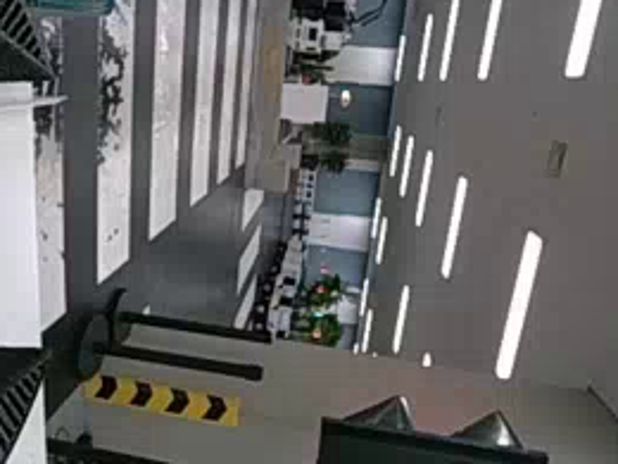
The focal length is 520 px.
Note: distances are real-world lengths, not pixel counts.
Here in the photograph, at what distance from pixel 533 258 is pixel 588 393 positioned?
4.048ft

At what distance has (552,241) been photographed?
3.88 m

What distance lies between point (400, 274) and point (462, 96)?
3.60m

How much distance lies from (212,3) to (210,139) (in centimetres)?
113.2

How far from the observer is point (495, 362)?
4.66 m

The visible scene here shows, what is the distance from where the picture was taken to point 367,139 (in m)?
12.47

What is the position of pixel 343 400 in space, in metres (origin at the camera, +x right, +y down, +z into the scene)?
(0.165, 0.870, 2.736)

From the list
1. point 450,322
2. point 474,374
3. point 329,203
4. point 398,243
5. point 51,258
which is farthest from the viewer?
point 329,203

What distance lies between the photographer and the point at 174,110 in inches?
132.94

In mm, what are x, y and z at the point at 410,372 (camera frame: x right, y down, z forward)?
(568, 813, 3127)

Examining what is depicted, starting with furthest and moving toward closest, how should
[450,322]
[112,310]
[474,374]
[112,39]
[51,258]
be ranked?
[450,322] → [474,374] → [112,310] → [112,39] → [51,258]

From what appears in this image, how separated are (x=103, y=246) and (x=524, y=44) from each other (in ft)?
13.96

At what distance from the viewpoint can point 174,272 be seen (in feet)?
12.83

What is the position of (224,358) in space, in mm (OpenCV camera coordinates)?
(-501, 737, 3000)

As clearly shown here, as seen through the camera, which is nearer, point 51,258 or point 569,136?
point 51,258

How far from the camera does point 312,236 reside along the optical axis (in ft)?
42.67

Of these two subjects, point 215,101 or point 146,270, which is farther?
point 215,101

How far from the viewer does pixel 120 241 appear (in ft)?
8.98

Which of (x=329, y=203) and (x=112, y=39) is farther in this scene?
(x=329, y=203)

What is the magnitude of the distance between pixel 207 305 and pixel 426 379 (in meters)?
2.82

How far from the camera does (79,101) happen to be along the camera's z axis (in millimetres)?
2069

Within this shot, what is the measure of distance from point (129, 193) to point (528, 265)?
304.3 cm

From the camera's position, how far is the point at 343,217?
42.058 ft
